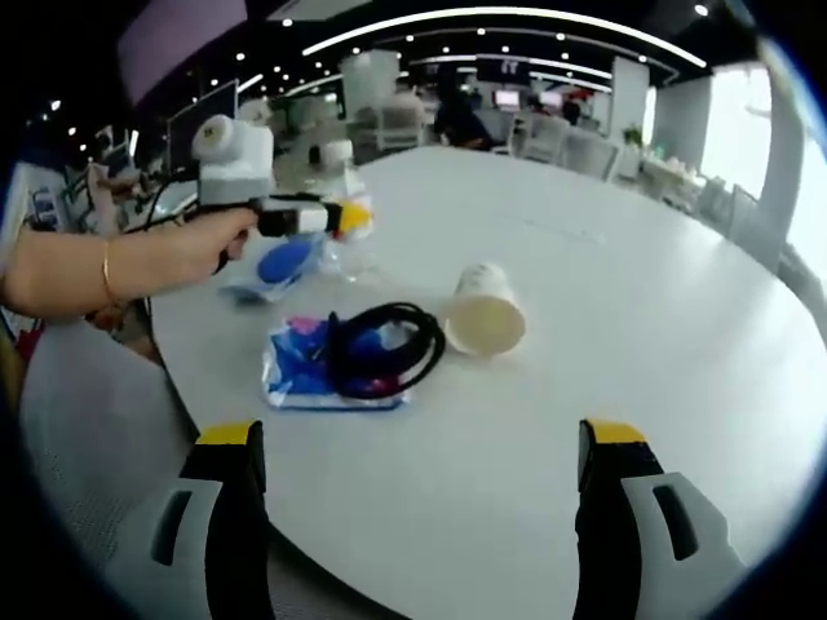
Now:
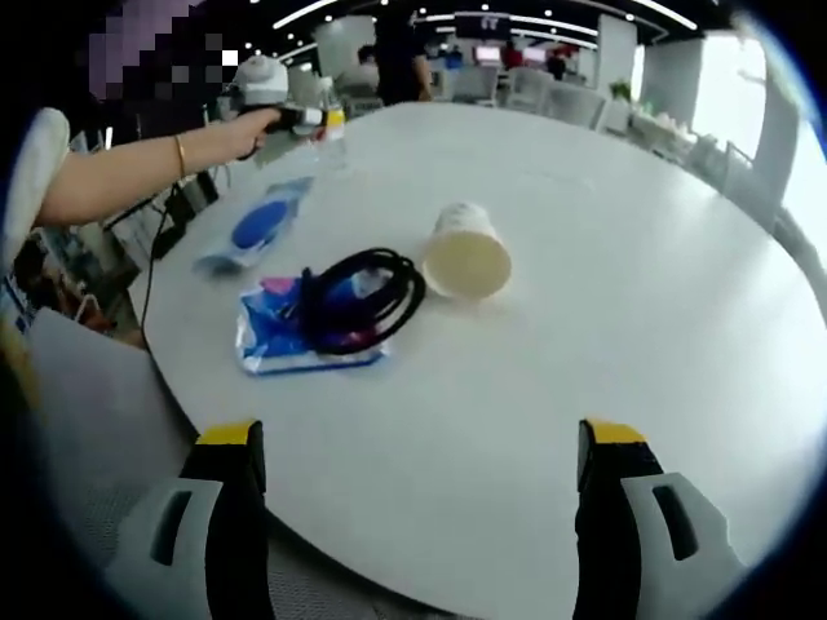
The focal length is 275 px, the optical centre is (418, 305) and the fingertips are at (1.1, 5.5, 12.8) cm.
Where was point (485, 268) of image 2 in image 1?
[501, 329]
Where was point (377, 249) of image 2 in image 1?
[402, 303]
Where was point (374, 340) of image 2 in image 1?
[397, 389]
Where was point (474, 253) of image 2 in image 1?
[492, 316]
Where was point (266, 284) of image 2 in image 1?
[293, 323]
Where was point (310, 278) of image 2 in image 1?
[337, 323]
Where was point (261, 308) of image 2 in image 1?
[288, 346]
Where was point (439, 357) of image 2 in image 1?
[456, 407]
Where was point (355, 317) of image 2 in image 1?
[380, 366]
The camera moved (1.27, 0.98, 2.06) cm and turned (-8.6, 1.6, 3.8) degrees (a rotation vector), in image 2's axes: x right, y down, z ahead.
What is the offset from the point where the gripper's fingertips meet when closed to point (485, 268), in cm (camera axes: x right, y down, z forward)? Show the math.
In image 1: (501, 329)
Lens distortion: too large to triangulate
Depth by eye ≈ 20.9 cm
Right of the camera = (x - centre x) * depth / focal length = (485 - 418) * 20.9 / 275 = 5.1 cm
Down from the camera = (y - centre y) * depth / focal length = (268 - 305) * 20.9 / 275 = -2.8 cm
Offset = (right, down, depth) - fingertips = (5.1, -2.8, 20.9) - (1.1, 5.5, 12.8) = (4.0, -8.3, 8.1) cm
Would closing now pinch that exact spot? no
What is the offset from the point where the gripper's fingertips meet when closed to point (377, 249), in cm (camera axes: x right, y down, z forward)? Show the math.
In image 1: (402, 303)
Lens distortion: small
With the camera's turn undone = (402, 303) rotated by (8.6, -1.6, -3.8) degrees = (393, 263)
Disparity in x = 393 - 377 = 16 px
Pixels from centre = 393 - 418 = -25 px
Depth = (focal length * move right - pixels from centre * move ahead) / disparity = (275 * 1.27 - (-25) * 2.06) / 16 = (349.25 - (-51.5)) / 16 = 400.75 / 16 = 25.0 cm
Right of the camera = (x - centre x) * depth / focal length = (377 - 418) * 25.0 / 275 = -3.7 cm
Down from the camera = (y - centre y) * depth / focal length = (249 - 305) * 25.0 / 275 = -5.1 cm
Offset = (right, down, depth) - fingertips = (-3.7, -5.1, 25.0) - (1.1, 5.5, 12.8) = (-4.8, -10.6, 12.2) cm
Would closing now pinch that exact spot? no
